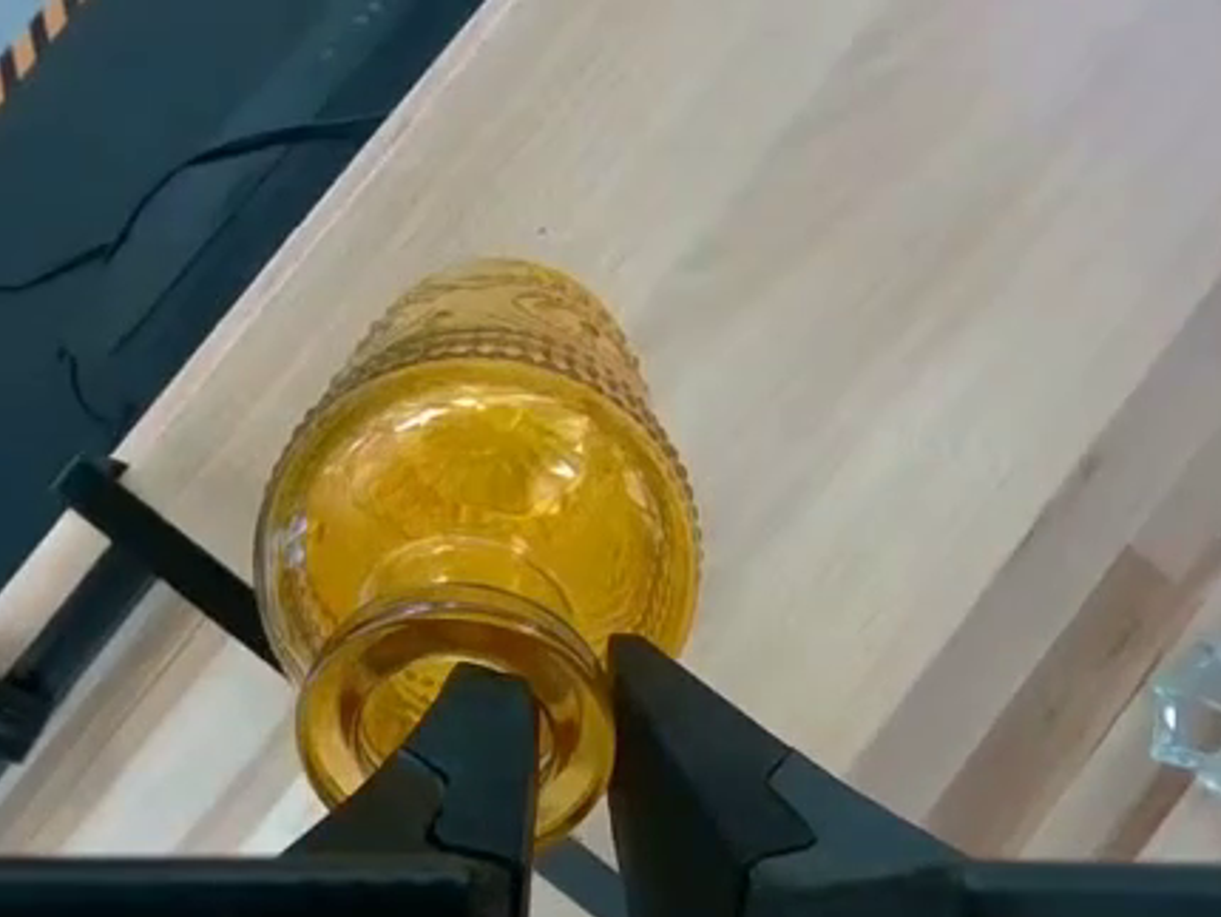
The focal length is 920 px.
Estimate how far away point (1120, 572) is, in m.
0.401
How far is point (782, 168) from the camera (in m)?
0.243
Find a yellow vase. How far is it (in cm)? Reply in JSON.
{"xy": [478, 526], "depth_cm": 11.8}
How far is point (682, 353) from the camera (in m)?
0.241
